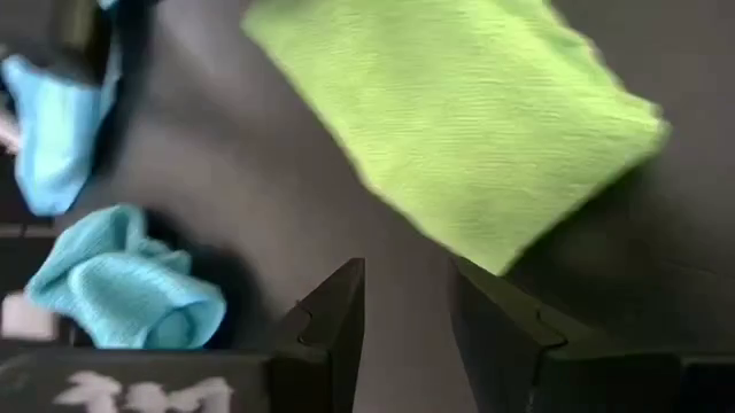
> Give me the side offset to the blue cloth @ <62, 107>, measured from the fingertips. I need it in millimetres.
left: 287
> How far in front of the end effector tip, along its axis, is the blue cloth @ <62, 107>? I need it in millimetres. Leave out the unit.
245
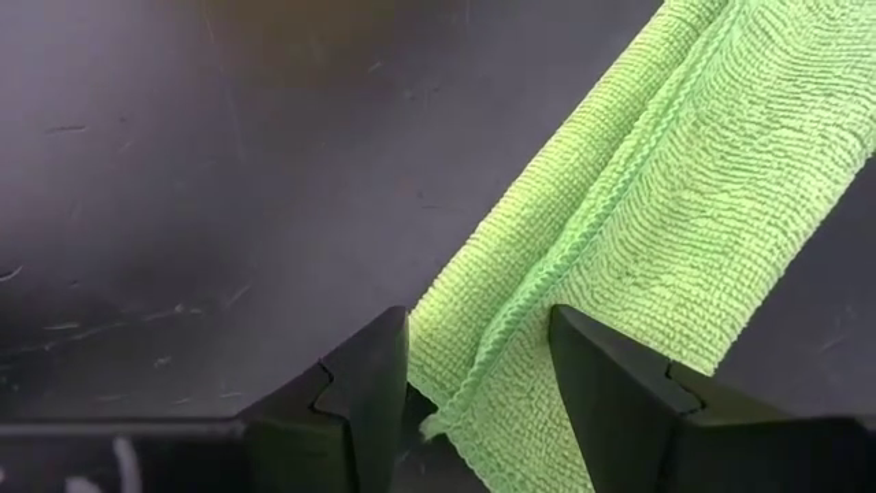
> Give me the side offset to the green towel @ <649, 226>, measured from the fingertips. I need it in millimetres.
right: 51
> How far in front of the end effector tip, along its axis, is the green towel @ <649, 226>? I need it in millimetres. Leave out the unit.
28
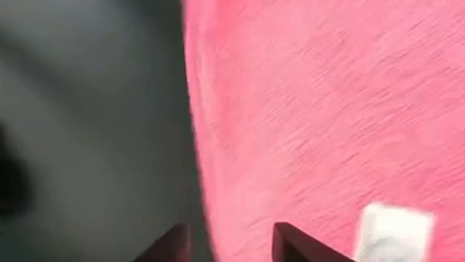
> Give me the side offset to the pink towel @ <373, 71>, measured from the fingertips. I need it in millimetres.
right: 58
> How far in front of the end effector tip, along its axis, is the pink towel @ <373, 71>? I need it in millimetres. Leave out the unit.
49
